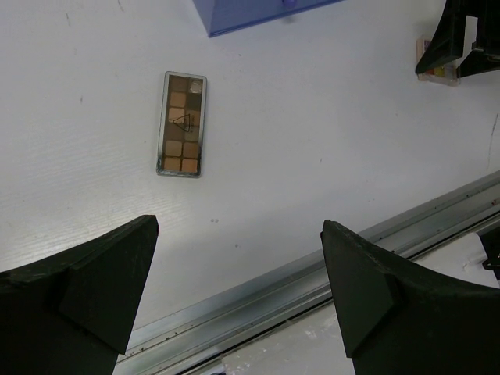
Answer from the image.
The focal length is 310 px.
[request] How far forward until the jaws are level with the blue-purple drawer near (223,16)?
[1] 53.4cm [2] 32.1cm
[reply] [2]
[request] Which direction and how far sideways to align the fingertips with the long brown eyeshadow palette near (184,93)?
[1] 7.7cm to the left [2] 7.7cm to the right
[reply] [1]
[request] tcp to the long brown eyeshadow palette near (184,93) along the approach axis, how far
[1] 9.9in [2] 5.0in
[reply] [1]
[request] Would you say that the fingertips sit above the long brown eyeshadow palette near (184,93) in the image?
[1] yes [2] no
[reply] [2]
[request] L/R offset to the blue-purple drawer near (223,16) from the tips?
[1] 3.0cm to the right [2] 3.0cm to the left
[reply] [2]
